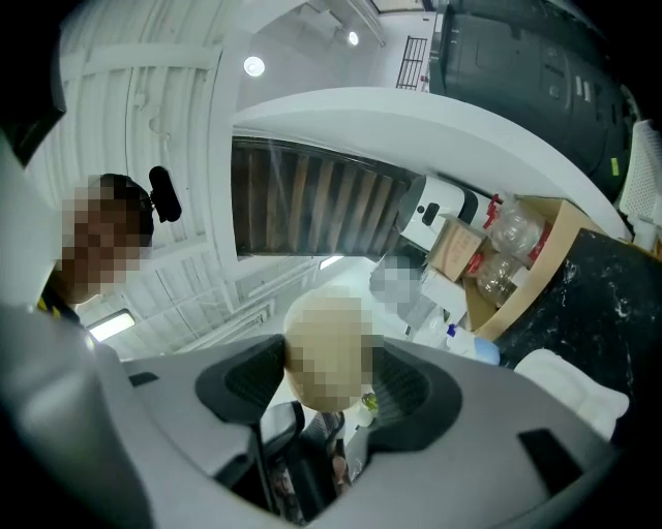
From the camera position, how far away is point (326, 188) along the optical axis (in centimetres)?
163.0

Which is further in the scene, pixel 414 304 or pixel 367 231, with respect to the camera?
pixel 367 231

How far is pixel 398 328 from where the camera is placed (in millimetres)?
3074

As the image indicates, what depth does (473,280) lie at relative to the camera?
761 millimetres

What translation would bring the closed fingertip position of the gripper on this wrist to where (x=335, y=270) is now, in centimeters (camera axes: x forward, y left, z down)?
(390.6, -14.7, 17.8)

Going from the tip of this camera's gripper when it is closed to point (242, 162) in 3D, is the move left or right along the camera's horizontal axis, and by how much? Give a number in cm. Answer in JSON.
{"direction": "left", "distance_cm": 81.6}

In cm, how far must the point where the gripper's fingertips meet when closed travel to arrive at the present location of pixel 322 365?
2.6

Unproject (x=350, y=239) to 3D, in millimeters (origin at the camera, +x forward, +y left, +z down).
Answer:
(2209, -285, -317)

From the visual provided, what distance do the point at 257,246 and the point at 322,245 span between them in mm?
852

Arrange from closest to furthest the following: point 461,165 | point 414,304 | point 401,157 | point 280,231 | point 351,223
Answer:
point 461,165
point 401,157
point 414,304
point 280,231
point 351,223

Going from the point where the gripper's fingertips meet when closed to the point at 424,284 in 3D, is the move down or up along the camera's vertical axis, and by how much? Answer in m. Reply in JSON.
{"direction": "down", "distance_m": 0.094}

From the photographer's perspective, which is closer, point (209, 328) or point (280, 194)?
point (280, 194)

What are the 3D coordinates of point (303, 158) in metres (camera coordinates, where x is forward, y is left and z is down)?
(1.410, 0.270, -1.046)

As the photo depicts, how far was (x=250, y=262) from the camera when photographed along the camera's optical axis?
72.50 inches

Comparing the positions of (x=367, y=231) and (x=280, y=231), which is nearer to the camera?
(x=280, y=231)

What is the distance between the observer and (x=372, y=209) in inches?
79.91

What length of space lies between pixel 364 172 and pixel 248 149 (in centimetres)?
127.9

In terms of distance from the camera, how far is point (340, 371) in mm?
80

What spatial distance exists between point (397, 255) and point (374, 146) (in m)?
1.002

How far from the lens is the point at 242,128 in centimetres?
107.4

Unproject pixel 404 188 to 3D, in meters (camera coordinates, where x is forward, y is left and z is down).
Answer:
(1.905, -1.022, -0.996)

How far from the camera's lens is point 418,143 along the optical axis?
0.576 meters

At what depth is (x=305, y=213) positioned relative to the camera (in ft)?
5.820

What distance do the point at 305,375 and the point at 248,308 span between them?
2.502 meters

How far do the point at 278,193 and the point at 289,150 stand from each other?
464 millimetres

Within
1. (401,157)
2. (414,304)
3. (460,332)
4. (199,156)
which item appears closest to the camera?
(460,332)

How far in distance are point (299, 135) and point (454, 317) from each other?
204.5cm
